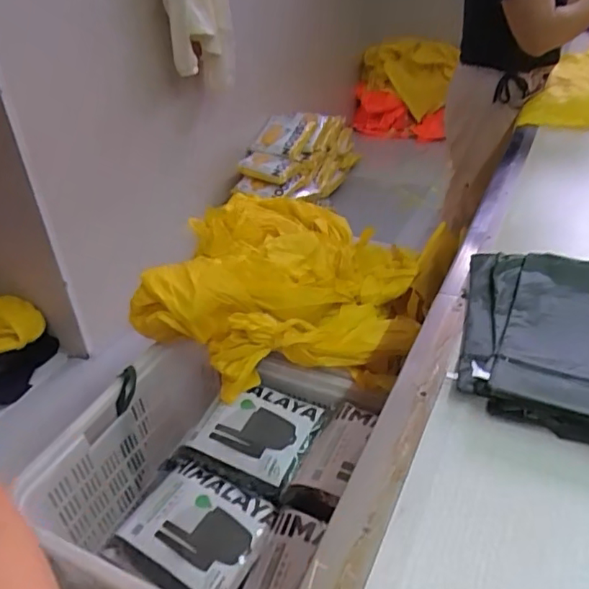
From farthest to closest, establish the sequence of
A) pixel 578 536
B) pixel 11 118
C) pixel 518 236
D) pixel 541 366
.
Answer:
1. pixel 11 118
2. pixel 518 236
3. pixel 541 366
4. pixel 578 536

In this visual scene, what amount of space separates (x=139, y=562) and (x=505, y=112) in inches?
52.85

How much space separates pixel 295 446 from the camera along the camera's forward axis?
1149 mm

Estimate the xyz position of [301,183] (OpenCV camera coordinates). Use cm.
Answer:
(2.9, -46.7, 238.8)

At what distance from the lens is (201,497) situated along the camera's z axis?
43.56 inches

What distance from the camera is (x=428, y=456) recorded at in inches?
22.11

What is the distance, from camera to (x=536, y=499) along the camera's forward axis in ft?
1.705

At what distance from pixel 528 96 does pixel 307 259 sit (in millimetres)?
706

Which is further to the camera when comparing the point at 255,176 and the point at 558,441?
the point at 255,176

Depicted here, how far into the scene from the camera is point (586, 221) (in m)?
0.939

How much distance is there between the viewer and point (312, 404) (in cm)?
125.2

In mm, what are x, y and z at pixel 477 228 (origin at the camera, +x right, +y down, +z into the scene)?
(303, -110, 939)

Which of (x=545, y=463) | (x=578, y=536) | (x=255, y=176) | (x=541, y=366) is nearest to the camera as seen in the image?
(x=578, y=536)

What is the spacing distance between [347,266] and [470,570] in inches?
41.77

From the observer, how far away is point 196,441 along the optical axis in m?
1.198

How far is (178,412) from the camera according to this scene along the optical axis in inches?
57.39

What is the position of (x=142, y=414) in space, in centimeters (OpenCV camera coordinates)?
(-35.8, 28.1, 132.7)

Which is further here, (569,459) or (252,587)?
(252,587)

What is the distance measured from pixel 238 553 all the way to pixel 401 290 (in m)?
0.728

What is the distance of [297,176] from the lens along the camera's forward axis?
2.373 m

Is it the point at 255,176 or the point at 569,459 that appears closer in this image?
the point at 569,459

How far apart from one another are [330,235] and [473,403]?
101.1 centimetres

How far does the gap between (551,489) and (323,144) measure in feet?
7.505
